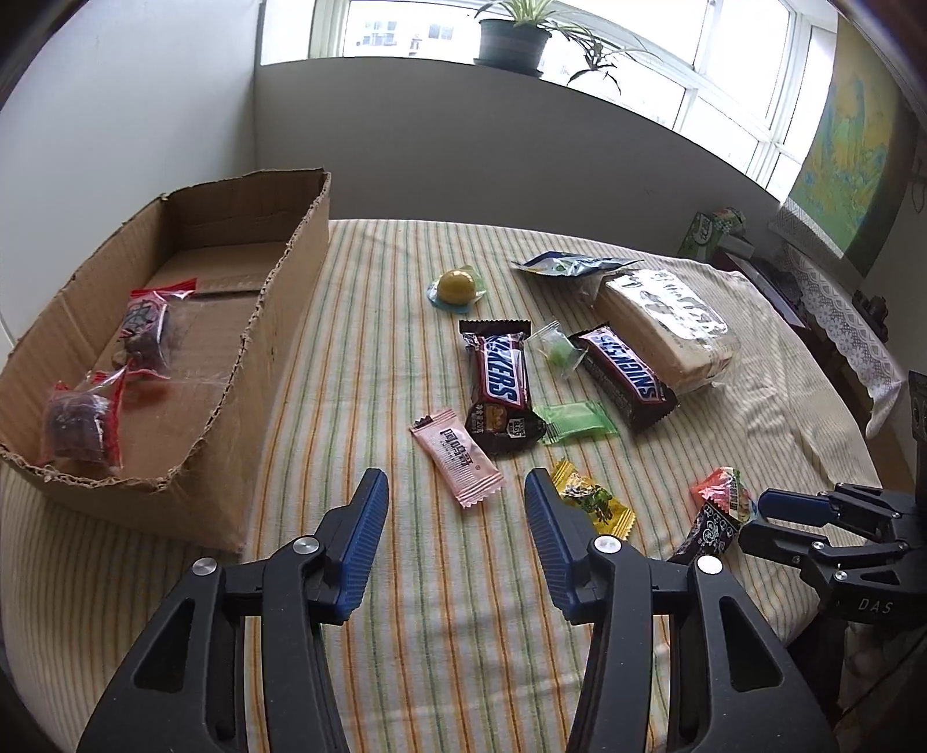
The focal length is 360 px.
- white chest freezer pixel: no white chest freezer in view
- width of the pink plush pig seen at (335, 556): not in view
